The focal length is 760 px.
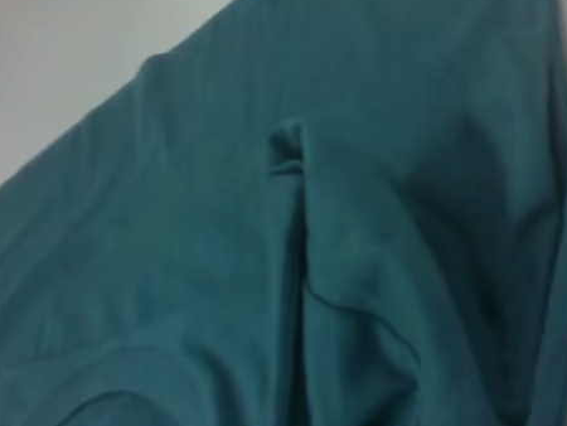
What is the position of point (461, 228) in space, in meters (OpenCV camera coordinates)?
(0.068, 0.006, 0.293)

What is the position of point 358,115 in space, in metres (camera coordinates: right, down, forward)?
(0.036, -0.047, 0.369)

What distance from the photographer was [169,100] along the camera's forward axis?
19.91 inches

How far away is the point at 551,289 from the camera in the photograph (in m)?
0.255

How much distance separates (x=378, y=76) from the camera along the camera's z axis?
0.372 meters

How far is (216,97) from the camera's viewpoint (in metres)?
0.468

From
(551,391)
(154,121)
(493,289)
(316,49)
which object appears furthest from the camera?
(154,121)

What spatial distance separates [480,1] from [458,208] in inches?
4.18

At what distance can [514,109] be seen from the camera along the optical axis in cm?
30.1

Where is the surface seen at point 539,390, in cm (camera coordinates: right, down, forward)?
(8.0, 5.5, 24.0)

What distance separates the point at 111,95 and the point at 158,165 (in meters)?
0.127

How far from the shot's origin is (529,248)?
0.271 m

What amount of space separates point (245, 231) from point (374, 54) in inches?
4.28

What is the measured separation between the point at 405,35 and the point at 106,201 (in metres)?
0.231

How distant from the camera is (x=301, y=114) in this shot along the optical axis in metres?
0.399

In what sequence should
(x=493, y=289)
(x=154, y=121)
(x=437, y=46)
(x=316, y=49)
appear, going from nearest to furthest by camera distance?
(x=493, y=289)
(x=437, y=46)
(x=316, y=49)
(x=154, y=121)

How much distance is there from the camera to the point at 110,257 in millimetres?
462

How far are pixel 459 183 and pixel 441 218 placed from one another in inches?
0.67

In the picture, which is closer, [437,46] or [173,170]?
[437,46]

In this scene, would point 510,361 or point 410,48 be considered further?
point 410,48

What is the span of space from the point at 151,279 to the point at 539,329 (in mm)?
229

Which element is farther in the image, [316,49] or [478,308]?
[316,49]

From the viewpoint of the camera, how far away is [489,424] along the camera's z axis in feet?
0.776
